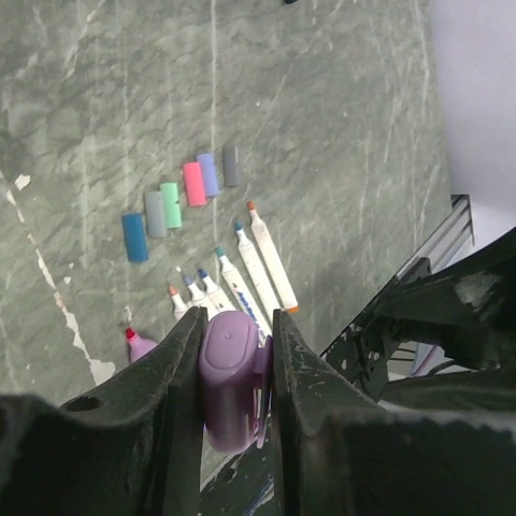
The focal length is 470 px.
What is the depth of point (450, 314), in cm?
28.5
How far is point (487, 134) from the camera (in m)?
0.70
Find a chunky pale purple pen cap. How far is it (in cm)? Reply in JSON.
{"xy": [230, 376], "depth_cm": 11.3}
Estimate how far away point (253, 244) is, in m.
0.37
